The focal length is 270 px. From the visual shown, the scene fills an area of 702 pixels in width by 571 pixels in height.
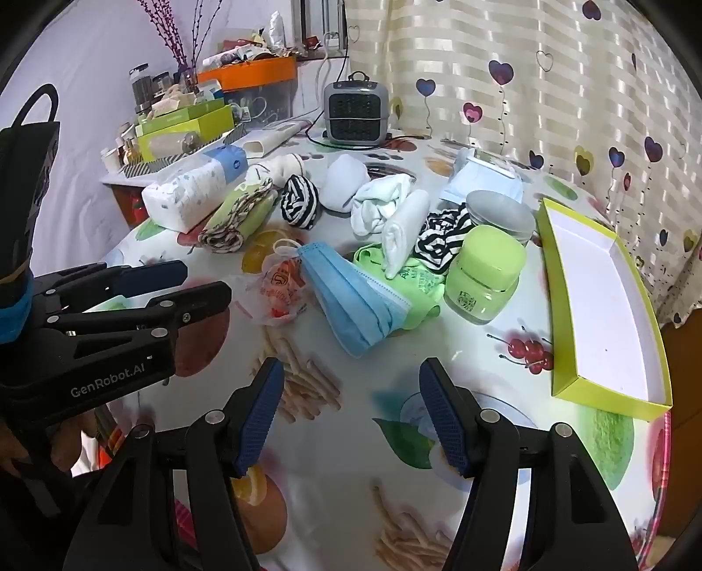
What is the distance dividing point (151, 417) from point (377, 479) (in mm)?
163

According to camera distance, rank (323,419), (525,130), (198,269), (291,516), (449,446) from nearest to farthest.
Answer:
(449,446), (291,516), (323,419), (198,269), (525,130)

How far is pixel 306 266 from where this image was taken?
181 mm

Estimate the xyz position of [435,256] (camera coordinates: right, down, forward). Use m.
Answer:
(0.074, -0.033, 0.220)

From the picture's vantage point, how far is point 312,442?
0.470 feet

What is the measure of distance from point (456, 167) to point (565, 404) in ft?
1.005

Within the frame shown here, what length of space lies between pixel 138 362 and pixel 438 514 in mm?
166

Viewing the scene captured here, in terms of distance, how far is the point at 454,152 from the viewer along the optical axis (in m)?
0.475

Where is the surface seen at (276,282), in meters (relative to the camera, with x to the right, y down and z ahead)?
(-0.057, -0.010, 0.206)

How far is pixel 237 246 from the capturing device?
25.5 cm

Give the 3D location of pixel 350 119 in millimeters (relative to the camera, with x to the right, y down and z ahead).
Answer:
(3, -322, 423)

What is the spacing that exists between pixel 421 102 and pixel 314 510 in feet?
2.382

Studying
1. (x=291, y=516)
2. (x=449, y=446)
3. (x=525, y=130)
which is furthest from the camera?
(x=525, y=130)

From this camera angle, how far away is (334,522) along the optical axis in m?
0.110

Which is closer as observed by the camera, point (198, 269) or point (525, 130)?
point (198, 269)

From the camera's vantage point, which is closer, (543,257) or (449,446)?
(449,446)

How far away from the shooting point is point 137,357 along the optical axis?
0.072m

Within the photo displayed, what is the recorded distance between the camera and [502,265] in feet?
0.517

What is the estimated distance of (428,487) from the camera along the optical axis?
0.401ft

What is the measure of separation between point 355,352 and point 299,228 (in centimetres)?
16.5

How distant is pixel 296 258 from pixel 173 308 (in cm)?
11.4

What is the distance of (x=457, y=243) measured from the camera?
0.211 meters

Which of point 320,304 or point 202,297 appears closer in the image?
point 202,297
